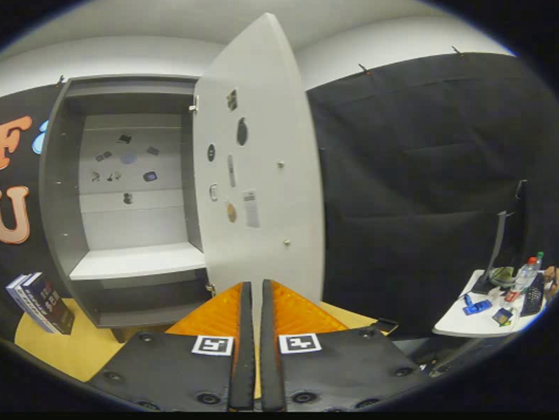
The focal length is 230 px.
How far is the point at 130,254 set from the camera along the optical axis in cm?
58.6

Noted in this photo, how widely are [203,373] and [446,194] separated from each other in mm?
1003

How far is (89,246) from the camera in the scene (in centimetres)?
57.0

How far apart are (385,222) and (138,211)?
989 millimetres

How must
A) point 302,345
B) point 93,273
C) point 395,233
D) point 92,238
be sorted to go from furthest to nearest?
point 395,233 → point 92,238 → point 93,273 → point 302,345

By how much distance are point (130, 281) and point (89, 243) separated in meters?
0.21

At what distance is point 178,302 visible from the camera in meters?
0.62

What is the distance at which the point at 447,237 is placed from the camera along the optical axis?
75.7 cm

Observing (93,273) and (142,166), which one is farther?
(142,166)

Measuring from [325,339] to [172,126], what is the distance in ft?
2.88

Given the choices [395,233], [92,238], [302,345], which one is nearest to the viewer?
[302,345]

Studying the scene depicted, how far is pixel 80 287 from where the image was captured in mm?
394

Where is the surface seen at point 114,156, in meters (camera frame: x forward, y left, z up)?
(0.618, 0.554, 0.209)

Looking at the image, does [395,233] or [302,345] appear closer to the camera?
[302,345]

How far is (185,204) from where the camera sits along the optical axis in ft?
2.50

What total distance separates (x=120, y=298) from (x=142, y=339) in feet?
2.44

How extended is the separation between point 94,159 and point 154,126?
0.848 ft

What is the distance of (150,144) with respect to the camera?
2.273ft

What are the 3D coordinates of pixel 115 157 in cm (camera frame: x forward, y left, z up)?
(62.1, 54.9, 20.6)

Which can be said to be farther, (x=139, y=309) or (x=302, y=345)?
(x=139, y=309)

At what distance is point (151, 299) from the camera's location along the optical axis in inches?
24.14

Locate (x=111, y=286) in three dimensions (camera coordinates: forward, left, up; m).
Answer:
(0.617, 0.588, -0.319)

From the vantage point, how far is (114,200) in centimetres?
62.8
